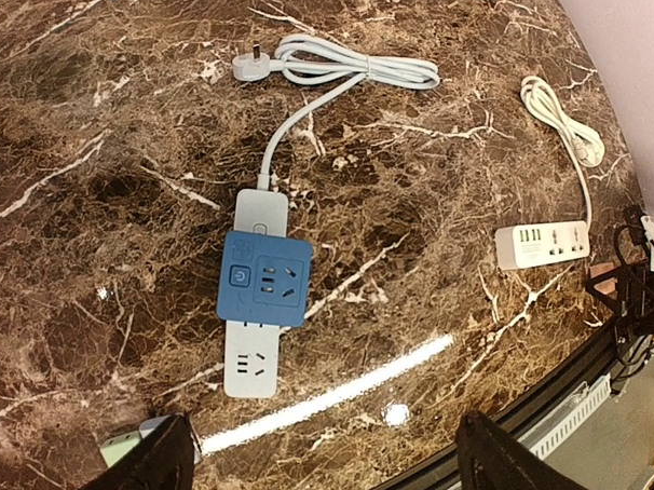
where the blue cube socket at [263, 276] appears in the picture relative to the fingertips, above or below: above
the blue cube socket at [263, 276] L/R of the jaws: left
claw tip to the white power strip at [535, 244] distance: 384 mm
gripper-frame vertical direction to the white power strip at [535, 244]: down
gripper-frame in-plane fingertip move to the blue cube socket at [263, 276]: 41 mm to the left, 32 mm down
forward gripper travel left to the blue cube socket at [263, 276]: 147 mm
